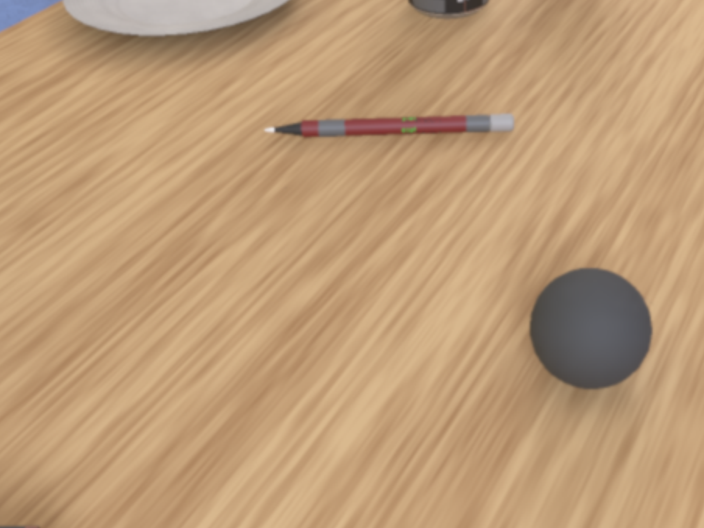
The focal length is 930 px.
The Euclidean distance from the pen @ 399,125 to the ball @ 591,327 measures 19.4 centimeters.
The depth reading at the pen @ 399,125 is 46.7 centimeters.
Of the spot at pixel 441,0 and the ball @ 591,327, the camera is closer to the ball @ 591,327.
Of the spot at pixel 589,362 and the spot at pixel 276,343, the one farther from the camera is the spot at pixel 276,343.
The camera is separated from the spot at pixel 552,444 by 31.5 centimeters.
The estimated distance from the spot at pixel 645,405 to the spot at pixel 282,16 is 37.0 centimeters.
